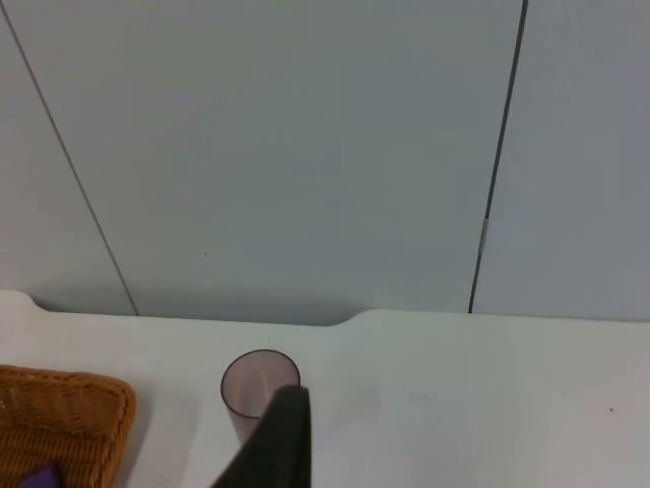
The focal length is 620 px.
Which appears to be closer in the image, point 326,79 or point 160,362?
point 326,79

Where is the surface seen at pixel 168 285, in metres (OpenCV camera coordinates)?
(-0.185, 0.028, 0.736)

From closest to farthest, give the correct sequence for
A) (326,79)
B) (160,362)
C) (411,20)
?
(411,20) → (326,79) → (160,362)

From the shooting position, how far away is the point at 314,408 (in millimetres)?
634

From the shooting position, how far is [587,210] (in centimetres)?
57.7

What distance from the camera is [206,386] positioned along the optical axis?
662 mm

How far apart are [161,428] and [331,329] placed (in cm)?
20.9

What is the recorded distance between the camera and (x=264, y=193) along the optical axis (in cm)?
60.7

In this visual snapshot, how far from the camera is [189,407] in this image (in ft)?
2.117

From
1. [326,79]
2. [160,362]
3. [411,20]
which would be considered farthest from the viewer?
[160,362]

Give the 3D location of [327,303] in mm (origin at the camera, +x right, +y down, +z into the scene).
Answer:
(4, 49, 727)

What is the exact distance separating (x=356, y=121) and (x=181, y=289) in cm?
32.4

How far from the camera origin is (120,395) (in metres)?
0.581

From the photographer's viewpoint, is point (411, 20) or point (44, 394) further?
point (44, 394)

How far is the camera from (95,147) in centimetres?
59.0

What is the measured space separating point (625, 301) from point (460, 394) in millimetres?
206

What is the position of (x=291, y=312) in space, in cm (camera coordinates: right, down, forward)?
(-3.9, 6.2, 74.9)

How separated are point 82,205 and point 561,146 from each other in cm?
47.0

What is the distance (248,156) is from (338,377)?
0.828 ft

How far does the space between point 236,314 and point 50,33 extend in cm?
37.7

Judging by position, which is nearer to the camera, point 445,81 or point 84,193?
point 445,81

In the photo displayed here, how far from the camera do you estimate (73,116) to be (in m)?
0.565

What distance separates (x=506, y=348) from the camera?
2.210ft
